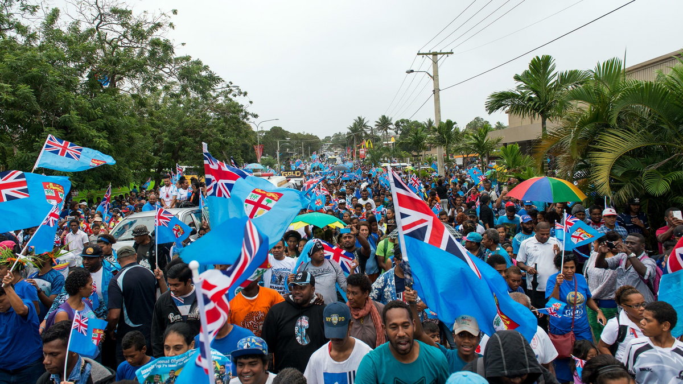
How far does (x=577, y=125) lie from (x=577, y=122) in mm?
61

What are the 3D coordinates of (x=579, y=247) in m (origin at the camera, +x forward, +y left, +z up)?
(7.61, -3.59, -0.83)

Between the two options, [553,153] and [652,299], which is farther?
[553,153]

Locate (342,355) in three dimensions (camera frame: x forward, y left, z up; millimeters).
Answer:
(3709, -10, -1199)

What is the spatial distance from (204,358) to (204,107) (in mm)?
30021

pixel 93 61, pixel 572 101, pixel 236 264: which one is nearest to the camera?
pixel 236 264

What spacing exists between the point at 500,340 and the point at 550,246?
417cm

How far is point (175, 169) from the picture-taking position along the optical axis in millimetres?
26781

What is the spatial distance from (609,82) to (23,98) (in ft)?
50.9

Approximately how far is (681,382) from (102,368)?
4.26 metres

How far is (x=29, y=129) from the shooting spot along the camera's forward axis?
50.9 ft

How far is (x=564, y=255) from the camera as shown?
19.6 feet

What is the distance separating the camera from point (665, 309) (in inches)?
148

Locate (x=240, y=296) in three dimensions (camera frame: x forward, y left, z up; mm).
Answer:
(4754, 950, -980)

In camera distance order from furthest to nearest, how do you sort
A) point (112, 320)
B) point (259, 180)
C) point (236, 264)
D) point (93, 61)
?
point (93, 61), point (259, 180), point (112, 320), point (236, 264)

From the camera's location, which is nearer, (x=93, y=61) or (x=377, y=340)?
(x=377, y=340)

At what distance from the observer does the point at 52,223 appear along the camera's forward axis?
20.5ft

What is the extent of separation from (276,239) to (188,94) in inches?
1054

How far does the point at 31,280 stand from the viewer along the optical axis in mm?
5594

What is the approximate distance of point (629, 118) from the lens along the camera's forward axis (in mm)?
9531

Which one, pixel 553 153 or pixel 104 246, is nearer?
pixel 104 246

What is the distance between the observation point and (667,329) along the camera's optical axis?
3701 mm

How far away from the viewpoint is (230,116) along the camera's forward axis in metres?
30.8
